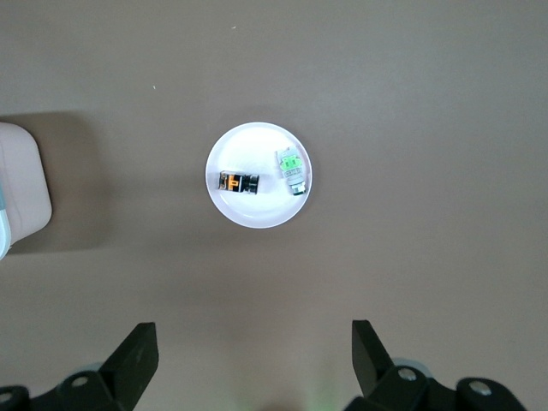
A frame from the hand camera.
<question>In the direction the gripper is pointing, how far off is the plate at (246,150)?
A. 0.426 m
B. 0.204 m</question>
<answer>A</answer>
<question>In the tool frame, what's the up-or-down component of the offset to the plate from the tool axis?
A. 0.109 m up
B. 0.109 m down</question>
<answer>A</answer>
<question>right of the claw: the plate?
A. No
B. Yes</question>
<answer>A</answer>
